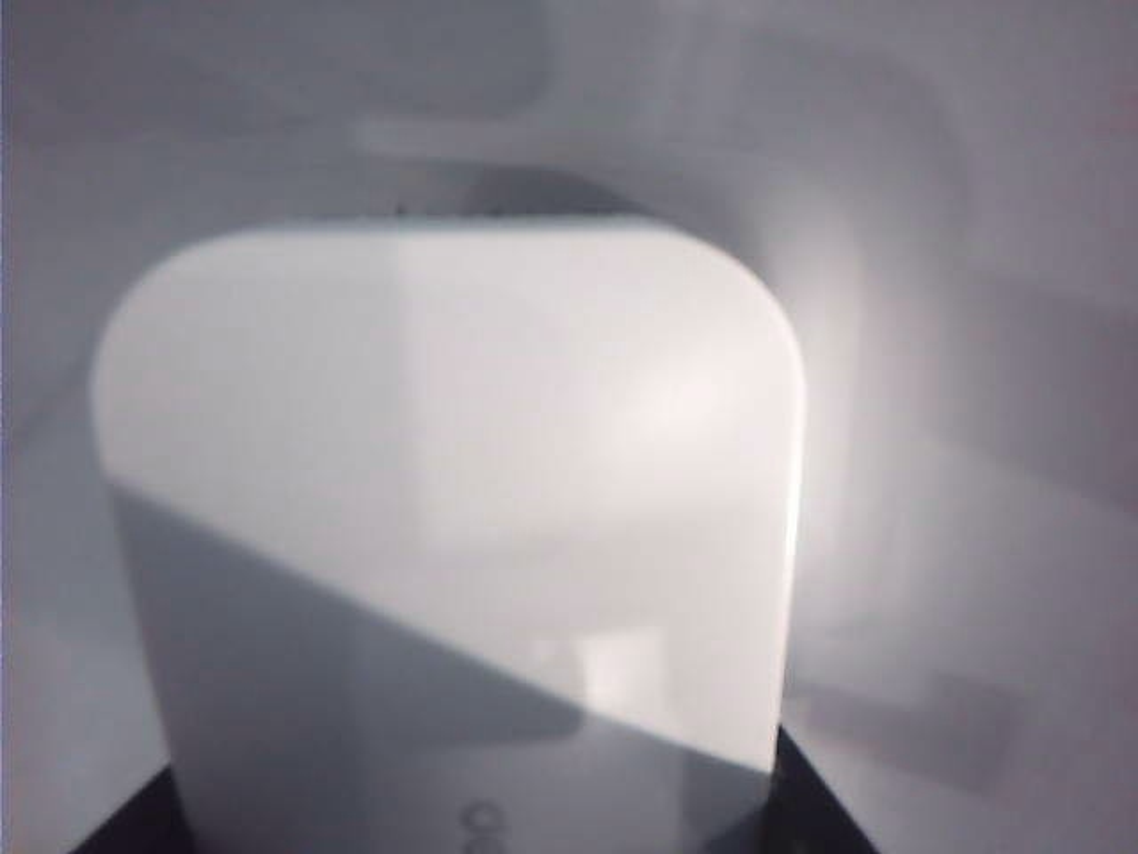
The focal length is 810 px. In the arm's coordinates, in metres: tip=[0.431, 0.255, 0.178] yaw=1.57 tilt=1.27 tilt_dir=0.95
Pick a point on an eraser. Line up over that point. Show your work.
Eraser: at (445, 534)
Going straight down, the gripper lands at: (503, 739)
Error right in the image ≈ 0.014 m (as if seen from straight overhead; perspective puts the point's pixel left of the landing spot)
Error up in the image ≈ 0.024 m
Image right, in the arm's axes = (cos(yaw), sin(yaw)) = (cos(1.57), sin(1.57)) = (0.001, 1.000)
Image up, in the arm's axes = (-sin(yaw), cos(yaw)) = (-1.000, 0.001)
Move = error right · image right + error up · image up = 0.014 · (0.001, 1.000) + 0.024 · (-1.000, 0.001) = (-0.024, 0.014) m
Target = tip + move = (0.431, 0.255) + (-0.024, 0.014) = (0.407, 0.269) m
Length of the move = √((-0.024)² + 0.014²) = 0.028 m
Lined up before moving (within 0.02 m)? 0.028 ≥ 0.02, so no
